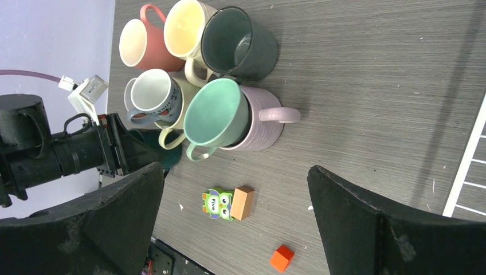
Suppose the mauve-pink mug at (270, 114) gets towed away from the cup. Which side of the mauve-pink mug is at the front, right or left?
[1] left
[2] right
Answer: [2] right
Suppose I flip the picture like a mirror. Where does the mauve-pink mug land relative to the cup: right or left?
[1] right
[2] left
Answer: [2] left
